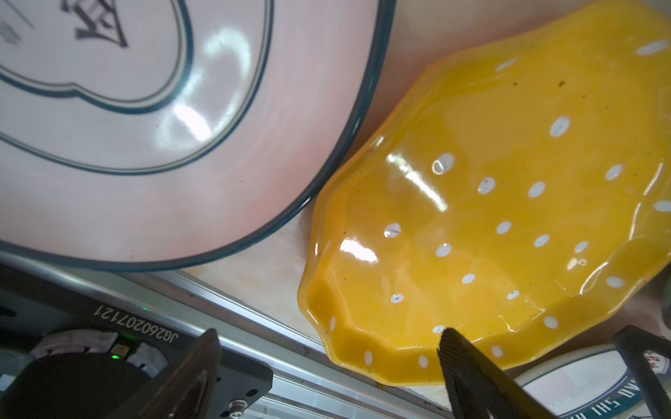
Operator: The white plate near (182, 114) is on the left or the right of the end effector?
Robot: left
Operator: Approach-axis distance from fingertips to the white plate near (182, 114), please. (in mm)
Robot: 29
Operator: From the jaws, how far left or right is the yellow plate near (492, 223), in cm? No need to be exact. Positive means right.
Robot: 8
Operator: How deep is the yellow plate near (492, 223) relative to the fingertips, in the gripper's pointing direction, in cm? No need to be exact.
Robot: 4
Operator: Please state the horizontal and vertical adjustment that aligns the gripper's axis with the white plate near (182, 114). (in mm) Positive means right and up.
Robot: -52, 77
